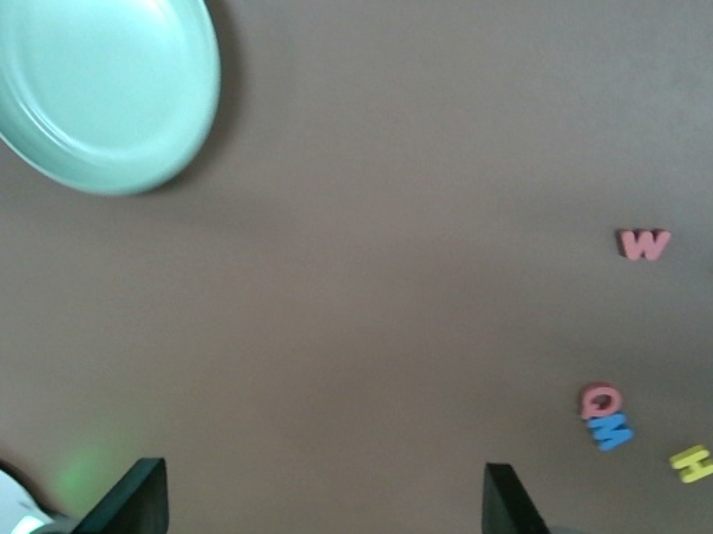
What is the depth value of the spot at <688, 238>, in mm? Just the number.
425
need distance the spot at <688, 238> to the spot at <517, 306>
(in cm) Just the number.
14.4
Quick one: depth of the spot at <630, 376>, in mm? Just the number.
474
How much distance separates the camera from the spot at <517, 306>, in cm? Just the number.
45.9
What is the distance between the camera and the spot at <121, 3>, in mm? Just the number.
398
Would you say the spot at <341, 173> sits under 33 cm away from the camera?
No.
